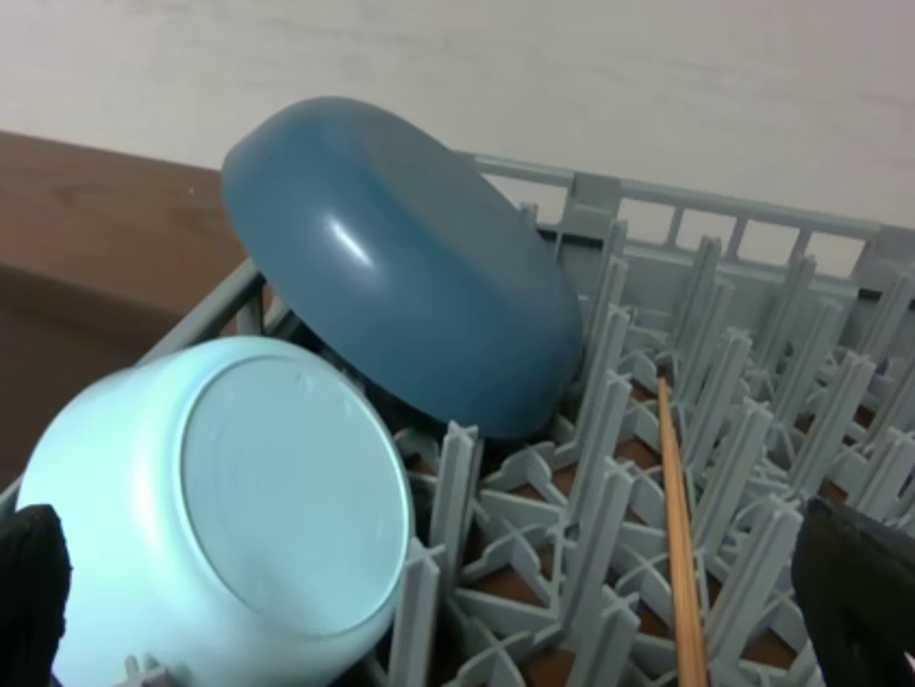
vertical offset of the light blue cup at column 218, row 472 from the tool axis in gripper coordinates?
The up/down offset of the light blue cup at column 218, row 472 from the tool axis, in the end effector's frame, is 44 millimetres down.
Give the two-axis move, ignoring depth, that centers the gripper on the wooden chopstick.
That's 91 millimetres right and 149 millimetres down.
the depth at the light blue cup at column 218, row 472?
Somewhere near 182 millimetres.
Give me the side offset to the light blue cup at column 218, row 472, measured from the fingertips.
Roughly 57 millimetres left for the light blue cup at column 218, row 472.
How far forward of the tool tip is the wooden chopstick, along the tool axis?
That'd be 103 millimetres.
